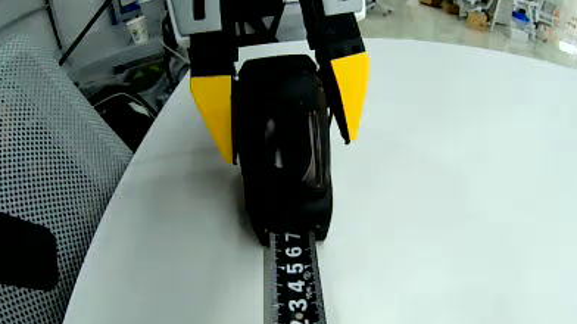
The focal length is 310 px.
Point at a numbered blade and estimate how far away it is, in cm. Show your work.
Pixel: (298, 315)
Edge pixels: (273, 306), (323, 303)
Apparent size = √((323 - 273)² + (306 - 303)²) = 50 px
Real size ≈ 2.2 cm
Distance from the camera = focal length · real size / apparent size = 310 · 2.2 / 50 = 13.6 cm
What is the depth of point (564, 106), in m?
0.289
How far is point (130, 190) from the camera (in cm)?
21.7
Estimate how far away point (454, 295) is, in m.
0.143
